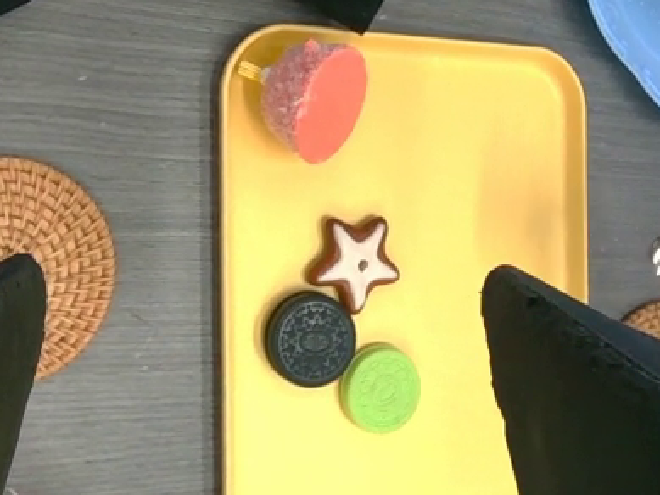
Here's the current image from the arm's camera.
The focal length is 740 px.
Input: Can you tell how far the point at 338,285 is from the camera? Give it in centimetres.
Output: It's roughly 36.6 centimetres from the lens.
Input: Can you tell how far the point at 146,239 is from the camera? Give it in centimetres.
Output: It's roughly 33.2 centimetres from the lens.
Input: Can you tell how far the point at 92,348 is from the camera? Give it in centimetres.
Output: It's roughly 32.4 centimetres from the lens.
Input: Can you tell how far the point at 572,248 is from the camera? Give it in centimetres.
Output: It's roughly 44.2 centimetres from the lens.
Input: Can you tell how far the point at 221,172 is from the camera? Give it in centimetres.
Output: It's roughly 33.9 centimetres from the lens.
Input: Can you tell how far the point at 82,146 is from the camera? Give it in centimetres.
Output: It's roughly 31.6 centimetres from the lens.
